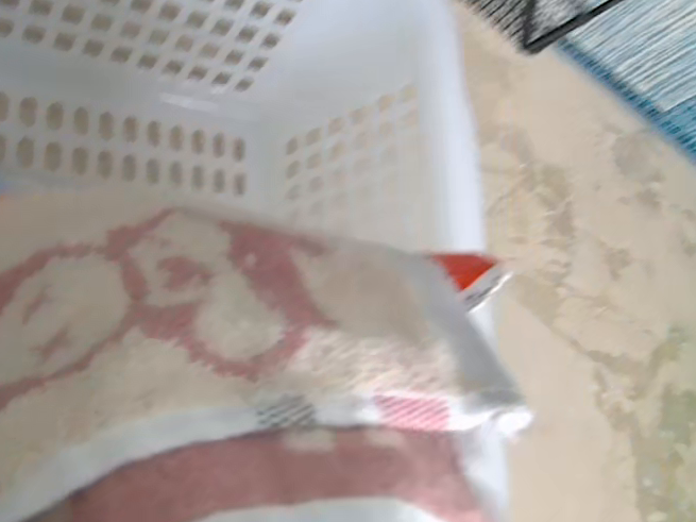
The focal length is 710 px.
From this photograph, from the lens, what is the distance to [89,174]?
0.298 metres

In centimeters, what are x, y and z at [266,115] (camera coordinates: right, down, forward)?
(-3.7, -6.4, 33.6)

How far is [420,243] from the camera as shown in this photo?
26.5 centimetres

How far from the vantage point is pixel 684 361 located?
1.587ft

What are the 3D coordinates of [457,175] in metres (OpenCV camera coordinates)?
(0.041, -0.030, 0.262)

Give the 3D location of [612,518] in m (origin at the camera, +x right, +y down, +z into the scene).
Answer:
(0.159, 0.143, 0.416)

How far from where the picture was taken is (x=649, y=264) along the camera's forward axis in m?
0.487

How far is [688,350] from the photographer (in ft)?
1.604

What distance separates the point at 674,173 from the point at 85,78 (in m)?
0.424

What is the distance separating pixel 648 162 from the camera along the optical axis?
20.19 inches

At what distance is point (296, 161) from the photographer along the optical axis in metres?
0.326

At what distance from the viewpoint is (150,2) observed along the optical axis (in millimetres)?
275

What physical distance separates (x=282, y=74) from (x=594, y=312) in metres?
0.249

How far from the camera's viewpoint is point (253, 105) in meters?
0.333

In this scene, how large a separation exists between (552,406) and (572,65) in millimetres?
232

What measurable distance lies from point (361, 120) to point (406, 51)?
34 millimetres

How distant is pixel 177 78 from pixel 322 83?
0.200 ft
